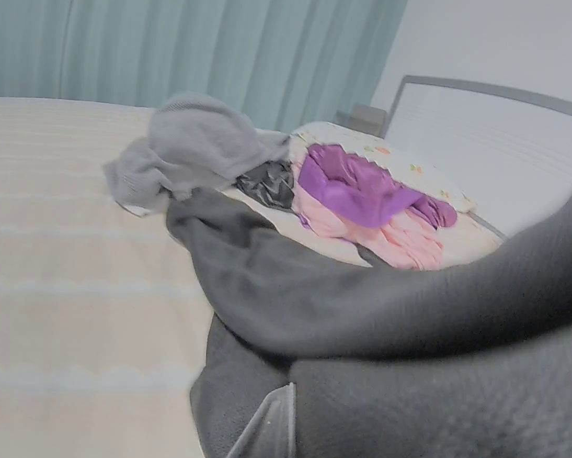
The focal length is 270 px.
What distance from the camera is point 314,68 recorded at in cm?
139.9

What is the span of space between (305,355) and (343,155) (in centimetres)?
31.1

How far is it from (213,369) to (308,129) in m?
1.120

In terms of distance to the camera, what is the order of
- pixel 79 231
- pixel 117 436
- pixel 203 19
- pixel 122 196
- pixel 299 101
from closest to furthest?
pixel 117 436 < pixel 79 231 < pixel 122 196 < pixel 203 19 < pixel 299 101

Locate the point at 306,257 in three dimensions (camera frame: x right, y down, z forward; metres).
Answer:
(0.017, 0.024, 0.226)

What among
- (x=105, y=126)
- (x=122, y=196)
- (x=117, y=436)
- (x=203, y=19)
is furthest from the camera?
(x=203, y=19)

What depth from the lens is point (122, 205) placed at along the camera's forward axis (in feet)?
0.917

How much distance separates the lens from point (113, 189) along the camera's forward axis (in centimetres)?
28.1

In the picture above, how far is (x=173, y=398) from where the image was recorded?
127 mm

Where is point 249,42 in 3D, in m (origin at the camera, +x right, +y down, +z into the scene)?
(-0.193, -0.953, 1.241)

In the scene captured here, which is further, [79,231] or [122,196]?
[122,196]

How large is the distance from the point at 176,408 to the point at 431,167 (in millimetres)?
869

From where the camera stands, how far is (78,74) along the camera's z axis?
1.101m

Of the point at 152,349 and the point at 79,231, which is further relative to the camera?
the point at 79,231

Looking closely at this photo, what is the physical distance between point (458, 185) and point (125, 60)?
1.592 m

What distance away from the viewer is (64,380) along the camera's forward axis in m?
0.112

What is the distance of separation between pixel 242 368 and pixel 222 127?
33.0 centimetres

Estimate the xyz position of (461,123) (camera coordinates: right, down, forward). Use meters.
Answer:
(0.625, -0.394, 0.840)

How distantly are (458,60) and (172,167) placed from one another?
1.192m

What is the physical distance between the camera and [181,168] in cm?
32.5

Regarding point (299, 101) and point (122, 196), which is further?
point (299, 101)

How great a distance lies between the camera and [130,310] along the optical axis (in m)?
0.170

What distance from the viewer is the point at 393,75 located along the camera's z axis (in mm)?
1318
